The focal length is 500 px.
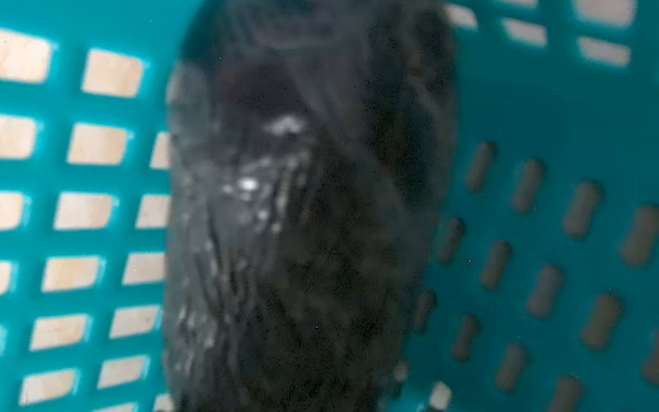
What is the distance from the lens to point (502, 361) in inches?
4.15

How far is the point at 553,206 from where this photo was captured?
0.320 feet

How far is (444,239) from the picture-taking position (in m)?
0.11

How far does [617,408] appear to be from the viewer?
97 mm

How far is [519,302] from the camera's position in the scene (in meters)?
0.10

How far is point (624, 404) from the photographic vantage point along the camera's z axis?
96 millimetres

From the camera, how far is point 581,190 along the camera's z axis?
3.75 inches

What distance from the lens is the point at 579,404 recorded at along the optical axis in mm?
99
